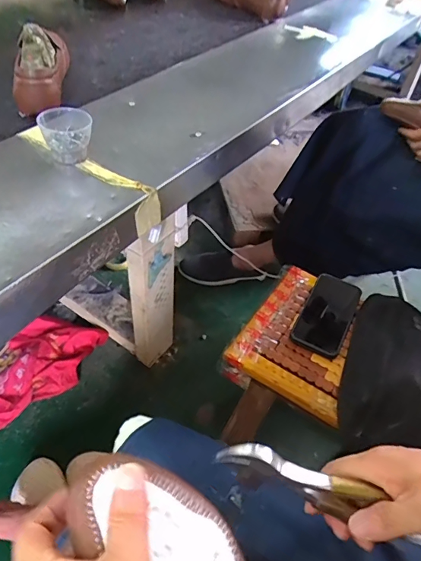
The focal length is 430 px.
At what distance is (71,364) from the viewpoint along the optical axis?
42.41 inches

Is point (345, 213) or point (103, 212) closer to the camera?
point (103, 212)

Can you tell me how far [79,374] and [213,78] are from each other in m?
0.78

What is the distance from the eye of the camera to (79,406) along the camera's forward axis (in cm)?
108.7

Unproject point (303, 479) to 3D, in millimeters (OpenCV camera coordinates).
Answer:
(75, 160, 343)

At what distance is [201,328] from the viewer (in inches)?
49.97

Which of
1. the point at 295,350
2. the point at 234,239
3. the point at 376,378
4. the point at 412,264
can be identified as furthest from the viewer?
the point at 234,239

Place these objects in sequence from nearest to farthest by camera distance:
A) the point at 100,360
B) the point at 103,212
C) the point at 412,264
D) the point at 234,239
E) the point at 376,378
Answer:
1. the point at 103,212
2. the point at 376,378
3. the point at 412,264
4. the point at 100,360
5. the point at 234,239

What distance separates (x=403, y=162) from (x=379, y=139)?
0.241ft

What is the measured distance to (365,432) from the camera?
55.9 cm

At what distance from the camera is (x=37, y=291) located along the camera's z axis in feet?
1.40

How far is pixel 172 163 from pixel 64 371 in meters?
0.70

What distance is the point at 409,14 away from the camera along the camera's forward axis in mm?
1324

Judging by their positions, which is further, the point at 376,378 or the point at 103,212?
the point at 376,378

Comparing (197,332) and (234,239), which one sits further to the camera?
(234,239)

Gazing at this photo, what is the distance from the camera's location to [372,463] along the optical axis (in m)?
0.35

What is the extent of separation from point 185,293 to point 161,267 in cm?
45.7

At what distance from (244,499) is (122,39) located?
93.8 centimetres

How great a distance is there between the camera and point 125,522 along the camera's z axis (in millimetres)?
245

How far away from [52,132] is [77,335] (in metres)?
0.70

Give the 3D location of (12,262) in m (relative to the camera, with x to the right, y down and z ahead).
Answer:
(-0.199, -0.018, 0.428)

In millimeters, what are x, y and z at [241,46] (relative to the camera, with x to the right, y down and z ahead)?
(62, -470, 857)

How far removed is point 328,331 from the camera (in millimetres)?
1510
